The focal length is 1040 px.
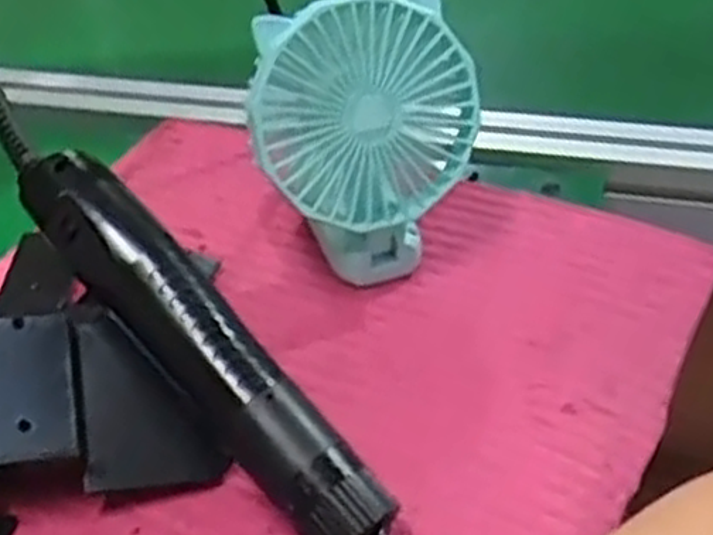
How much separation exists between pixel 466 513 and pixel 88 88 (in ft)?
1.321

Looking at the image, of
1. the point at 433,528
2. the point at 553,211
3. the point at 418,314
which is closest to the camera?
the point at 433,528

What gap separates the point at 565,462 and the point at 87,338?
20.0cm

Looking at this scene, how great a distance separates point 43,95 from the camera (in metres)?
0.666

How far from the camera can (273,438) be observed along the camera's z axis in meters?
0.372

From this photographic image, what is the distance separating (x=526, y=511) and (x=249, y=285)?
0.587 ft

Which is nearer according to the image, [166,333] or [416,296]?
[166,333]

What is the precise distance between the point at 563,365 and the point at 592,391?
16 millimetres

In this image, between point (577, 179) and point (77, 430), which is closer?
point (77, 430)

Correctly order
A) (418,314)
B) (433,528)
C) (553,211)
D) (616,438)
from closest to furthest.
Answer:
(433,528), (616,438), (418,314), (553,211)

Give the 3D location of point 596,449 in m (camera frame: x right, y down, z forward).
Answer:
(0.094, 0.072, 0.415)

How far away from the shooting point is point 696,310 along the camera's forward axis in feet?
1.551

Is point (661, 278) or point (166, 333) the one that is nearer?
point (166, 333)

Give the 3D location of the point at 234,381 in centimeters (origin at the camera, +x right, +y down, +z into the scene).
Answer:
(-4.5, 4.2, 38.1)

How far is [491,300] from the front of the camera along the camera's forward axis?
1.569 feet

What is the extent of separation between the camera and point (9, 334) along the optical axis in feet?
1.301

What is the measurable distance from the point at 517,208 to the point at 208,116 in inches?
8.25

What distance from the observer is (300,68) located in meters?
0.435

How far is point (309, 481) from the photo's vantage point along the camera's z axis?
0.365m

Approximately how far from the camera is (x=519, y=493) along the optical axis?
1.290 ft

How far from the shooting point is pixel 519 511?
38.7 centimetres

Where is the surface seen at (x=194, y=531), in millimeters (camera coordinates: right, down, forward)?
(-61, 100, 393)

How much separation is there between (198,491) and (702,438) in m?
0.724
